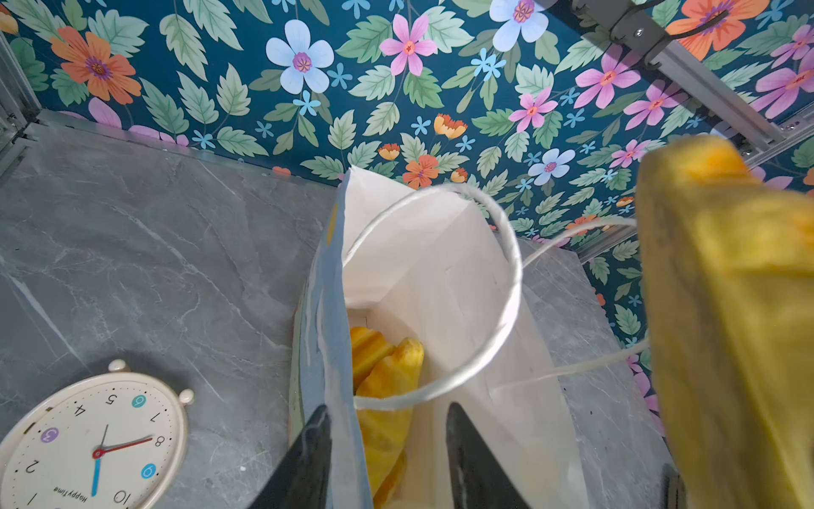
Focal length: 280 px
**What's the sideways correction so the jaws line up with the bag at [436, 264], in cm? Round it.**
right: 5cm

**What is the Euclidean distance from the gripper fingertips to the clock, in cm? Round it.**
around 31cm

**Robot self-check: advance 10cm in gripper direction; still short of the bag?**
yes

